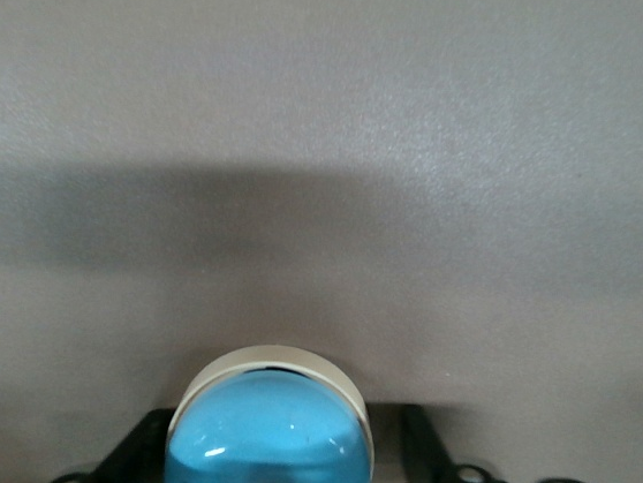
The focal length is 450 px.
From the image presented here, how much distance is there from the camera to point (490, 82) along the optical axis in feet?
0.427

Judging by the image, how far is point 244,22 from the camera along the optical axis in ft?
0.418

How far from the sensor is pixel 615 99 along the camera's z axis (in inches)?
5.15

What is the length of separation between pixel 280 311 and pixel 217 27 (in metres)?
0.085

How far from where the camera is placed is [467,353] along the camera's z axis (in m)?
0.141

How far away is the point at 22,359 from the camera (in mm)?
140

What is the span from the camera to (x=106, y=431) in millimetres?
144

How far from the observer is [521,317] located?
0.140 meters

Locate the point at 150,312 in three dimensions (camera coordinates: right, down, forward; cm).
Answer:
(-5.4, 2.2, 13.8)

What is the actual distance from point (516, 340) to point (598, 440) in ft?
0.151

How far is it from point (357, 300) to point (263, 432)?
48 millimetres

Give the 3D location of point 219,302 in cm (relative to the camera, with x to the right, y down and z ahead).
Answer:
(-3.2, 1.9, 13.8)

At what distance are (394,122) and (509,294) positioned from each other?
0.209ft

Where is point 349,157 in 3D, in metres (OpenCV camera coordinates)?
(0.008, -0.025, 0.133)

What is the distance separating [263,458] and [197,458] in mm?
17

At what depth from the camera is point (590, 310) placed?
0.457 ft

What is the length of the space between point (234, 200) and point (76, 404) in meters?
0.086

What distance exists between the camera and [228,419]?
0.114 m
